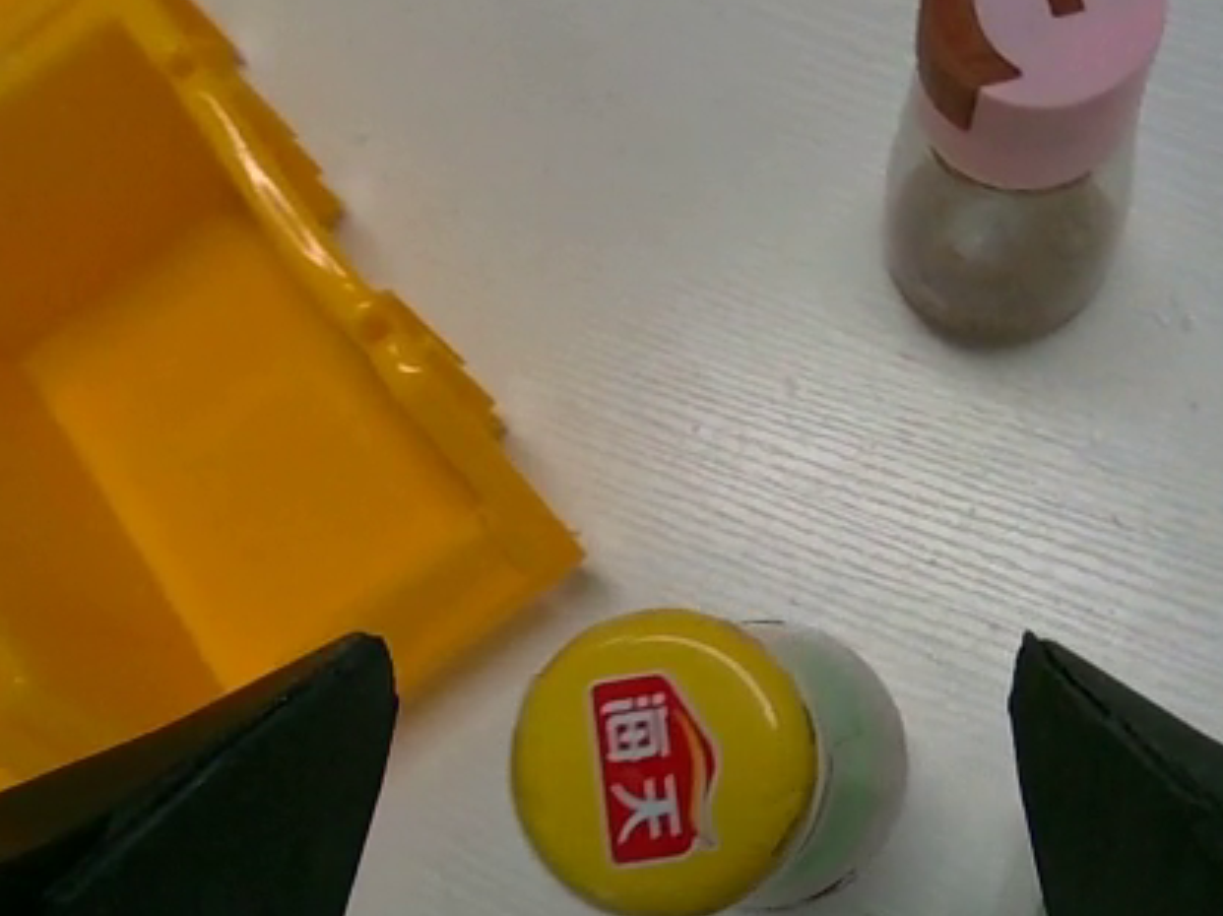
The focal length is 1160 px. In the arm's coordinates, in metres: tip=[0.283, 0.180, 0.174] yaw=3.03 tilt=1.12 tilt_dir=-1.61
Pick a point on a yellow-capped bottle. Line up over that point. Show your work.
Yellow-capped bottle: pixel (666, 763)
Spot straight below the gripper: (699, 666)
Offset right in the image ≈ 0.001 m
Offset up in the image ≈ -0.013 m
Image right, in the arm's axes = (cos(yaw), sin(yaw)) = (cos(3.03), sin(3.03)) = (-0.994, 0.111)
Image up, in the arm's axes = (-sin(yaw), cos(yaw)) = (-0.111, -0.994)
Move = offset right · image right + offset up · image up = 0.001 · (-0.994, 0.111) + (-0.013) · (-0.111, -0.994) = (0.000, 0.013) m
Target = tip + move = (0.283, 0.180) + (0.000, 0.013) = (0.283, 0.193) m
Distance to move = √(0.000² + 0.013²) = 0.013 m
Lined up before the move (within 0.02 m)? 0.013 < 0.02, so yes
